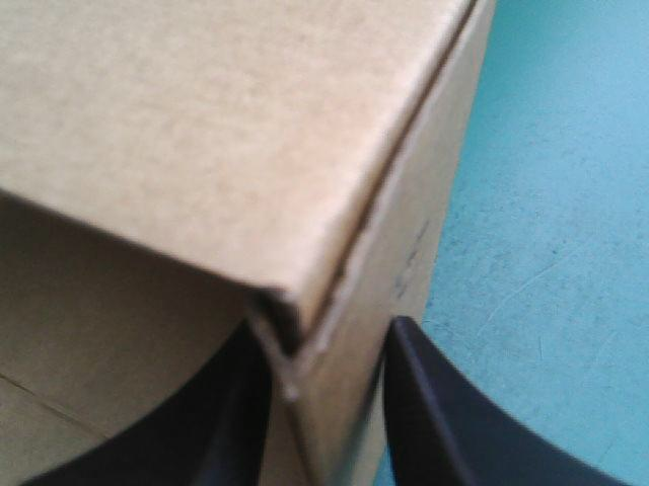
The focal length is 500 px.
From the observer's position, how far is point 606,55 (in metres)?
0.358

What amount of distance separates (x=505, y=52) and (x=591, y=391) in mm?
242

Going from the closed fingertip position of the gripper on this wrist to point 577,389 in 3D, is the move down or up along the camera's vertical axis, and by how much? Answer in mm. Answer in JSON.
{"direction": "down", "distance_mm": 45}

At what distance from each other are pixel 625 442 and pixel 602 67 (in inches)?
9.89

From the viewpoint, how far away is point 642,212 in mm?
282

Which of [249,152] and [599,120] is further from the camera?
[599,120]

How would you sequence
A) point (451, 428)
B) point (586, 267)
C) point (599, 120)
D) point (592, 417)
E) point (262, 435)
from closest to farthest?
point (451, 428)
point (262, 435)
point (592, 417)
point (586, 267)
point (599, 120)

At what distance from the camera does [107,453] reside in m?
0.066

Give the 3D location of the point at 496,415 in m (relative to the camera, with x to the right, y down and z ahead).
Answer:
(0.027, 0.031, 0.079)

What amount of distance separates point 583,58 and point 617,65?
22 millimetres

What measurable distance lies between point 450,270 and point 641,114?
174 mm

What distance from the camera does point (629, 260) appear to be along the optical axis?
26.5 centimetres

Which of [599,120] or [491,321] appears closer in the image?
[491,321]

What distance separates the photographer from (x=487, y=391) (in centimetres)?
23.2

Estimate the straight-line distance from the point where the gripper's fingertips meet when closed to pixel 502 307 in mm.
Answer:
160

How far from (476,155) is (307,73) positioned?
248 mm

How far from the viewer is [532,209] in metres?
0.288

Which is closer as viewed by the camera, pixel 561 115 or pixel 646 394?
pixel 646 394

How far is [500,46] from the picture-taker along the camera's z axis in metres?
0.371

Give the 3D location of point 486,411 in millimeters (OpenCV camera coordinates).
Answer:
(26, 30, 80)

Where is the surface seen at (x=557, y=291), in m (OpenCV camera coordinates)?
(0.120, 0.037, 0.258)

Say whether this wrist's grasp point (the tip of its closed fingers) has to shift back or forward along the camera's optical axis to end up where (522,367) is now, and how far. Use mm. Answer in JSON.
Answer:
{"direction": "forward", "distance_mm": 115}

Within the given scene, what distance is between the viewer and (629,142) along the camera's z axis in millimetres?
311

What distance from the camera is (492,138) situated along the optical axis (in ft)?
1.050

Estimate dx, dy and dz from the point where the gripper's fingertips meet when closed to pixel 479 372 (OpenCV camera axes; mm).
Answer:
(72, 40, 114)

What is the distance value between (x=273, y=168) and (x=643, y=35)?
1.314 ft

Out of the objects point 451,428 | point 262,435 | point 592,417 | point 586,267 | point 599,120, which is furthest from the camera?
point 599,120
